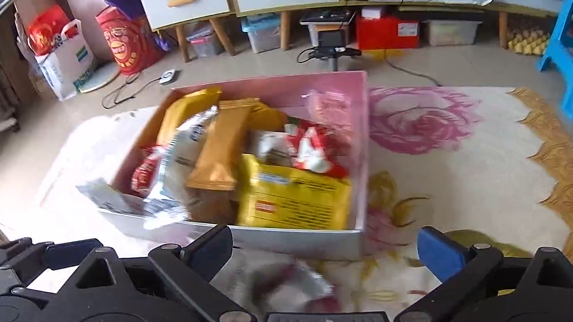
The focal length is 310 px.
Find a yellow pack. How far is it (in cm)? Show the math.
Pixel: (283, 198)
Endpoints: (241, 189), (349, 201)
Size in the image = √((349 - 241)² + (201 - 189)²) = 109 px
Real size ≈ 8.5 cm
Distance = focal length · real size / size in the image = 310 · 8.5 / 109 = 24.2 cm
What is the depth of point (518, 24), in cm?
105.2
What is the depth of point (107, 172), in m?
0.338
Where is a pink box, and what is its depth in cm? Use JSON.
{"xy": [283, 93], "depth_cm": 35.7}
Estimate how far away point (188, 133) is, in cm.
26.5
